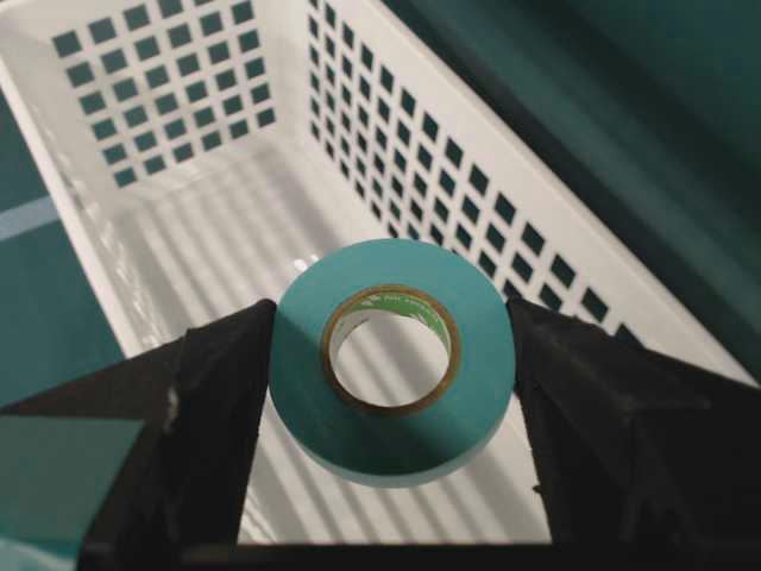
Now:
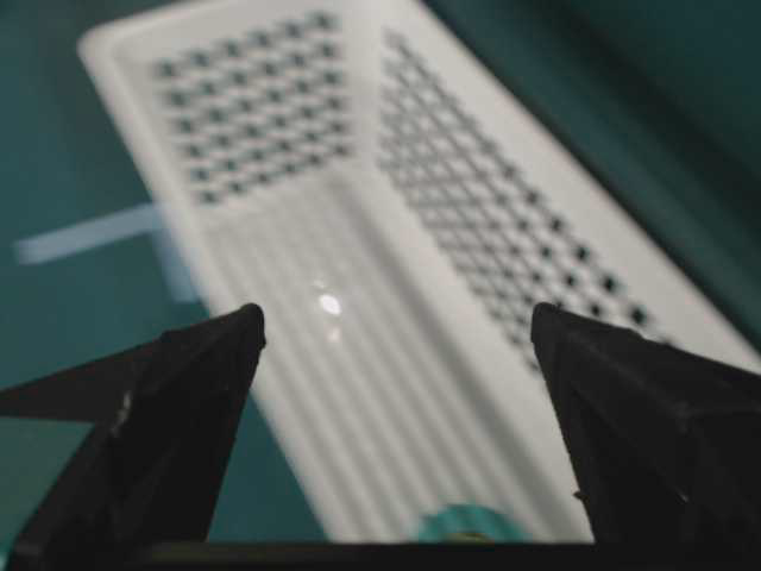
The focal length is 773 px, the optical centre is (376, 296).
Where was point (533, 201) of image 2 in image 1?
[455, 158]
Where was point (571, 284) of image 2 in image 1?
[499, 243]
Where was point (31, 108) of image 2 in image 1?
out of view
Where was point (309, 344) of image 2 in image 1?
hidden
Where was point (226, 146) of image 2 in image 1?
[140, 122]
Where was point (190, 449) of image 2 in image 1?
on the gripper
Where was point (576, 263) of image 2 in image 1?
[502, 220]
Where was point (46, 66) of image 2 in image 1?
out of view
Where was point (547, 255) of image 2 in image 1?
[474, 214]
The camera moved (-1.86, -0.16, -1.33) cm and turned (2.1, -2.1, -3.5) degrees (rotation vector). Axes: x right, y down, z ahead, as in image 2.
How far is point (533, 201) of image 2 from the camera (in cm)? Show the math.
Same point in image 1: (455, 158)
Lens distortion: small
Without the rotation = (455, 158) rotated by (-2.1, 2.1, 3.5) degrees = (491, 192)
Parallax in x = 491 - 533 = -42 px
Pixels from centre = 491 - 376 = 115 px
Depth = (focal length * move right - pixels from centre * move ahead) / parallax = (773 * (-1.86) - 115 * (-1.33)) / (-42) = (-1437.78 - (-152.95)) / (-42) = -1284.83 / (-42) = 30.6 cm
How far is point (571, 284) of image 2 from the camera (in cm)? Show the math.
Same point in image 1: (499, 243)
Lens distortion: small
Without the rotation = (499, 243) rotated by (-2.1, 2.1, 3.5) degrees = (530, 280)
Parallax in x = 530 - 571 = -41 px
Pixels from centre = 530 - 376 = 154 px
Depth = (focal length * move right - pixels from centre * move ahead) / parallax = (773 * (-1.86) - 154 * (-1.33)) / (-41) = (-1437.78 - (-204.82)) / (-41) = -1232.96 / (-41) = 30.1 cm
